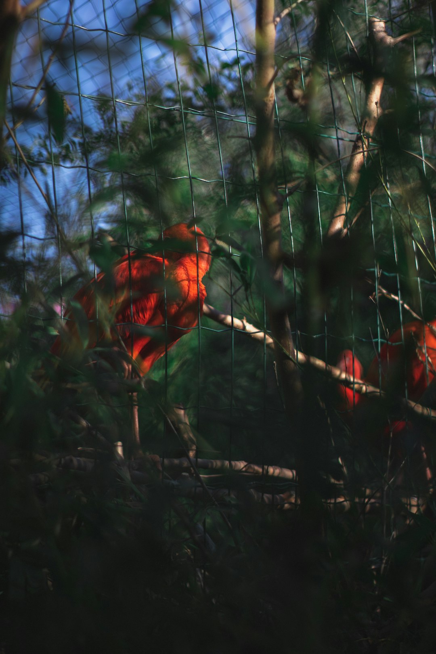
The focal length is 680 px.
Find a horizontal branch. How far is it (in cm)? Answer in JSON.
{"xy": [231, 466], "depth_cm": 122.2}
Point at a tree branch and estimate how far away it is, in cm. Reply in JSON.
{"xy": [367, 123], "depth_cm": 125.2}
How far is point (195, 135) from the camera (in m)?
1.32
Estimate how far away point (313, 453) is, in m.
0.86
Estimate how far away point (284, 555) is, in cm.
87.2
